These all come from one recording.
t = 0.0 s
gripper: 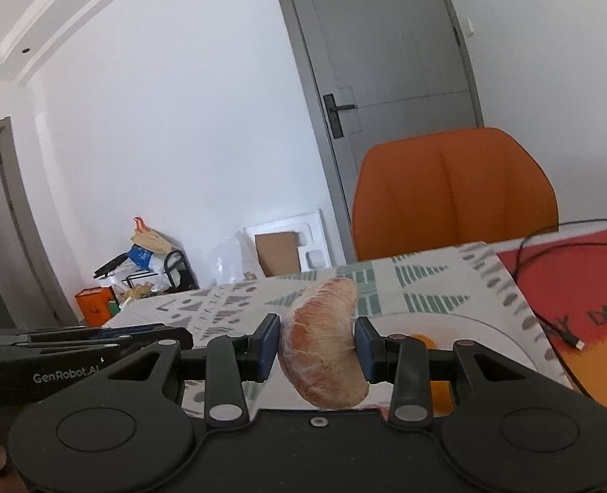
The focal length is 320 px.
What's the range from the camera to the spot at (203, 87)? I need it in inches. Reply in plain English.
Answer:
Its depth is about 61.5 inches.
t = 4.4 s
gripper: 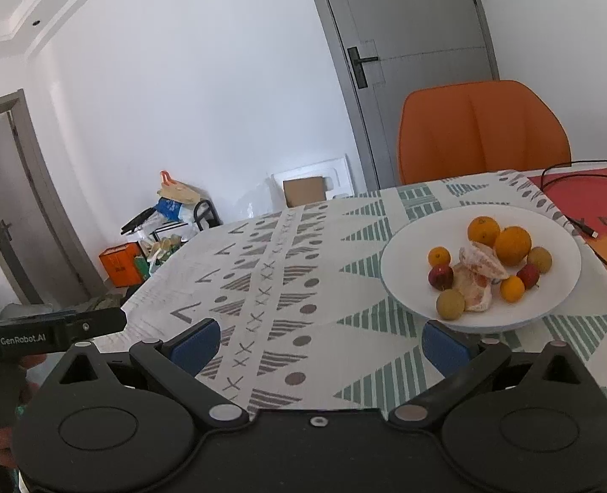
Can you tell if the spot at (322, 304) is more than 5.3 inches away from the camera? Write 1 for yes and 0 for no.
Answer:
1
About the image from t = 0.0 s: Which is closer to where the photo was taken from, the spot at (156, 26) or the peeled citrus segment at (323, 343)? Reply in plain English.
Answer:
The peeled citrus segment at (323, 343) is closest.
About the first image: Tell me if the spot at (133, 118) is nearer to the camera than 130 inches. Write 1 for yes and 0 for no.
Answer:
1
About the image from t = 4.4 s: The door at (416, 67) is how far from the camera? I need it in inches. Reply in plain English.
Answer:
That's 54.7 inches.
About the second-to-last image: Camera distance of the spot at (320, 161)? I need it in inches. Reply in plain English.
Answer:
Maybe 63.2 inches.
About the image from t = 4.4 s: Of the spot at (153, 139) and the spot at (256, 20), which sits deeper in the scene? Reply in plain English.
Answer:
That would be the spot at (153, 139).
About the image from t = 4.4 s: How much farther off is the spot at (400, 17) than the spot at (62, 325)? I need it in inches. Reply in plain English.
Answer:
The spot at (400, 17) is 43.4 inches farther back.
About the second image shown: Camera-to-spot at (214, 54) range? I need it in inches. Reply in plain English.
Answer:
It's 61.2 inches away.
